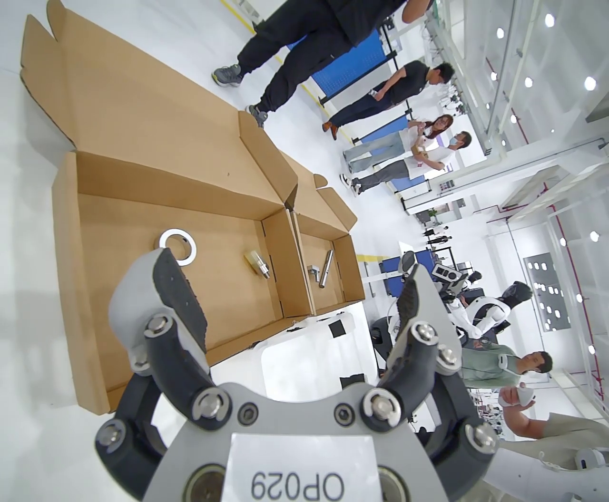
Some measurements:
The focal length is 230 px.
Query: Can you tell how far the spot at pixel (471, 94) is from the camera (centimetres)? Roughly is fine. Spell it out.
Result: Three hundred eighty-six centimetres
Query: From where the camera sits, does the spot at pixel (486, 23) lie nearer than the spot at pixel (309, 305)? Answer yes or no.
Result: No
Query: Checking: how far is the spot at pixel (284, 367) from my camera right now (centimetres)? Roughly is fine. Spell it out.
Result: Forty-one centimetres
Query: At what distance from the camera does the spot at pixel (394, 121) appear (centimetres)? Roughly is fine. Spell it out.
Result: Three hundred sixty-six centimetres
